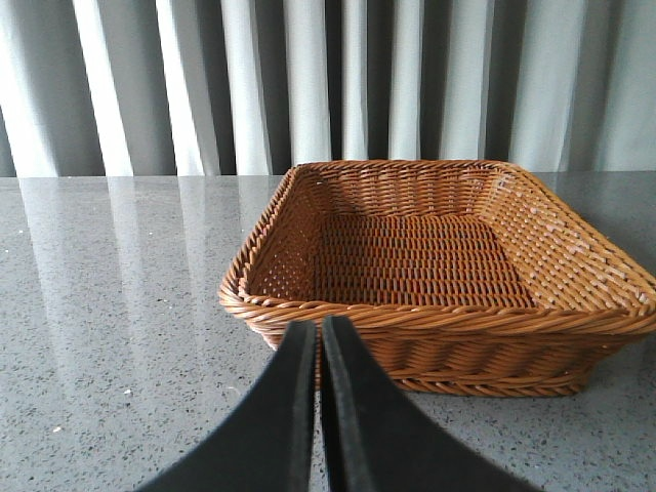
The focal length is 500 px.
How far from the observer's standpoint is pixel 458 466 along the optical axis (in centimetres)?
6.1

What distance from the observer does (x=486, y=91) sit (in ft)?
2.399

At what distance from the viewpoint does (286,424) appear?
0.231ft

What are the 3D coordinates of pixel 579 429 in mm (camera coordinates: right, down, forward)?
(133, 110, 269)

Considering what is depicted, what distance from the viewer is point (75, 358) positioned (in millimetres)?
340

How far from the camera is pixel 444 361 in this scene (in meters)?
0.279

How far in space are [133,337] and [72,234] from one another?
10.20 inches

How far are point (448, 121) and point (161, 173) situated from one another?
0.463 meters

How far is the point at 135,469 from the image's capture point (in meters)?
0.251

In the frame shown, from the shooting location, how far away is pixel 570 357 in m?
0.272

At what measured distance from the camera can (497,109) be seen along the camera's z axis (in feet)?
2.528

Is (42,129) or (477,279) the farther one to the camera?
(42,129)

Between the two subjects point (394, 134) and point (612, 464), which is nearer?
point (612, 464)

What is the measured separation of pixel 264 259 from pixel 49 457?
163mm

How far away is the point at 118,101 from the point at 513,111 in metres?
0.589

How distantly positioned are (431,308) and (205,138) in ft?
1.958

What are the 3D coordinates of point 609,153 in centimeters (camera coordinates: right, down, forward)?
(42.6, -10.7, 77.0)

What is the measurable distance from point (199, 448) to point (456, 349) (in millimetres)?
225

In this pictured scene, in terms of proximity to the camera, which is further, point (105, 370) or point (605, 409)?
point (105, 370)

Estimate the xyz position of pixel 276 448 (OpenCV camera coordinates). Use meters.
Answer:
(-0.007, 0.029, 0.065)

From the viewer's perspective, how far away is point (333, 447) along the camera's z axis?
86mm

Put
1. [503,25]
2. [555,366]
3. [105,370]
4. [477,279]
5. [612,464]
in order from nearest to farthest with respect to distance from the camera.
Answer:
[612,464]
[555,366]
[105,370]
[477,279]
[503,25]

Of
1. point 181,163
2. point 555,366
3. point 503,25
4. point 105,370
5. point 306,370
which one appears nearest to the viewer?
point 306,370
